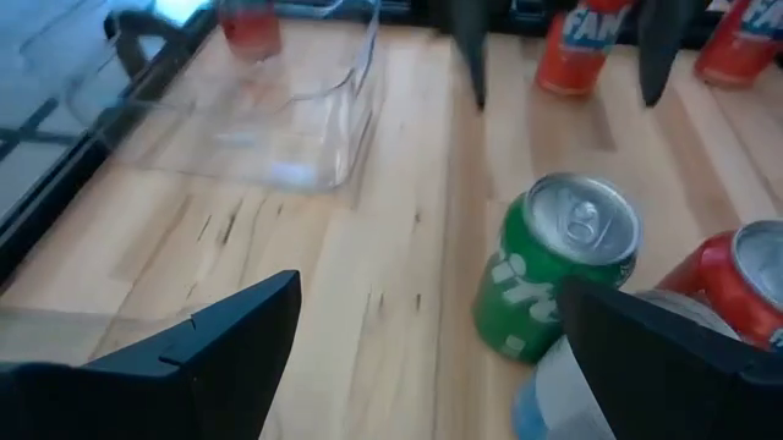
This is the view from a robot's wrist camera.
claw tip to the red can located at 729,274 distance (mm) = 154
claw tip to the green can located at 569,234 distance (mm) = 100
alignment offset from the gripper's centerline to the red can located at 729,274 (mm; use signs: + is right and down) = [139, 26]
